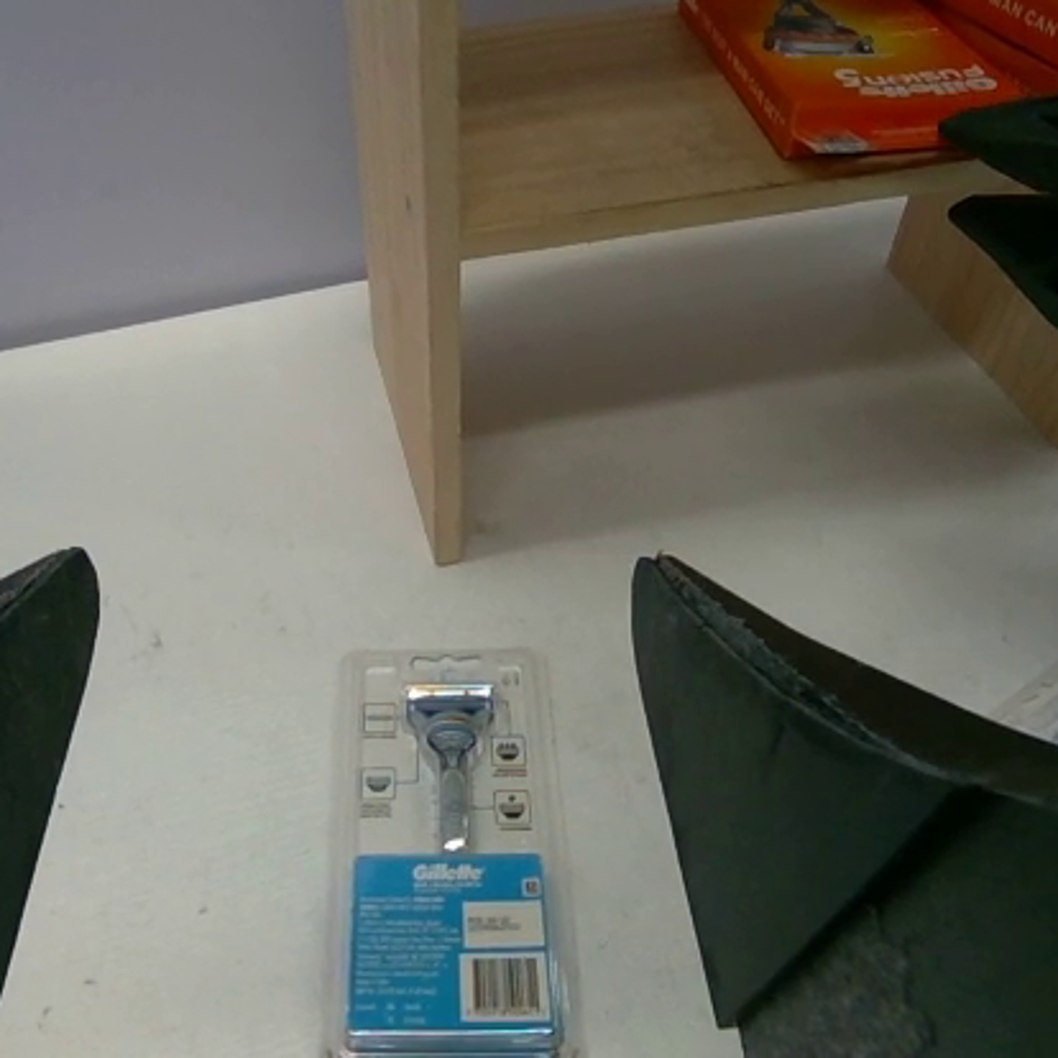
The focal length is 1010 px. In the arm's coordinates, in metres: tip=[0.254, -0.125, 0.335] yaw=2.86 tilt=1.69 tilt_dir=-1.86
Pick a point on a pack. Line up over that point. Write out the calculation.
Pack: pixel (453, 880)
Where the gripper would land: below the picture
Offset right in the picture: about 0.014 m
Offset up in the picture: about 0.082 m
Picture right, in the arm's axes = (cos(yaw), sin(yaw)) = (cos(2.86), sin(2.86)) = (-0.961, 0.278)
Picture up, in the arm's axes = (-sin(yaw), cos(yaw)) = (-0.278, -0.961)
Move = offset right * picture right + offset up * picture up = 0.014 * (-0.961, 0.278) + 0.082 * (-0.278, -0.961) = (-0.036, -0.075) m
Target = tip + move = (0.254, -0.125) + (-0.036, -0.075) = (0.218, -0.200) m
Length of the move = sqrt((-0.036)^2 + (-0.075)^2) = 0.083 m
Already lined up (within 0.02 m)? 0.083 >= 0.02, so no
